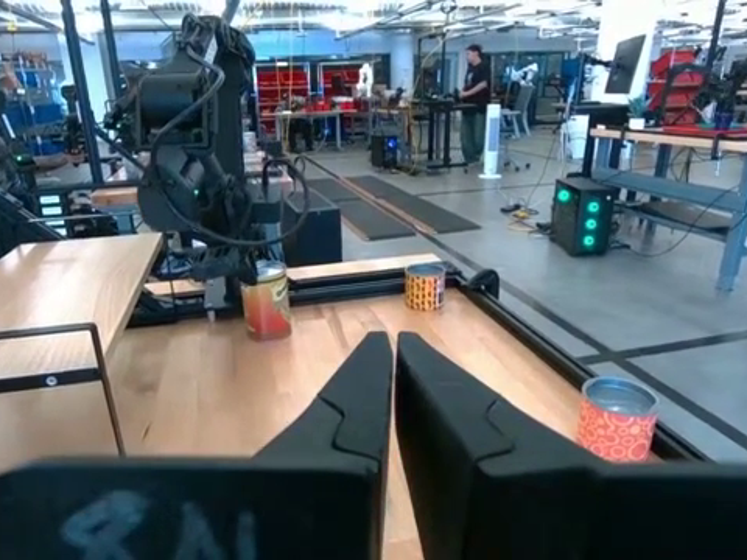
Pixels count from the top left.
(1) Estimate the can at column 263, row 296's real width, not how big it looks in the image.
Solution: About 0.061m
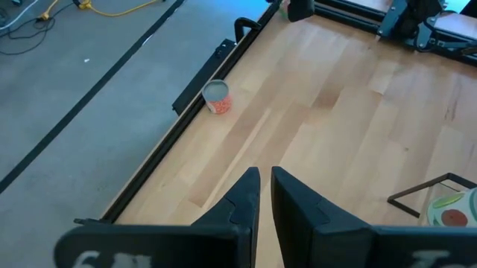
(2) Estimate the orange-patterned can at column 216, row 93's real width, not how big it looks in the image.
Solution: About 0.061m
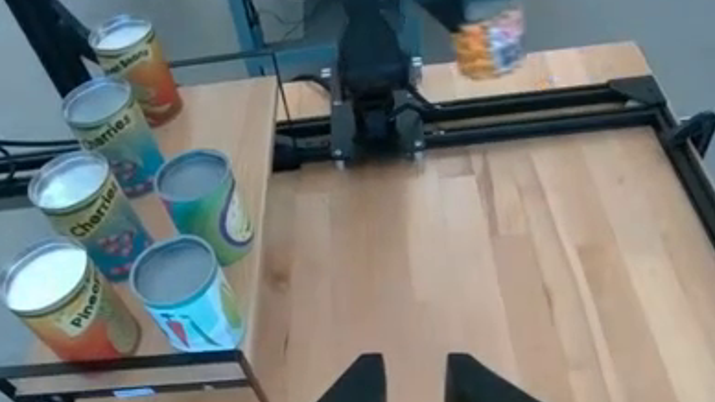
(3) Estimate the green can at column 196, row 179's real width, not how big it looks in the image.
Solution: About 0.056m
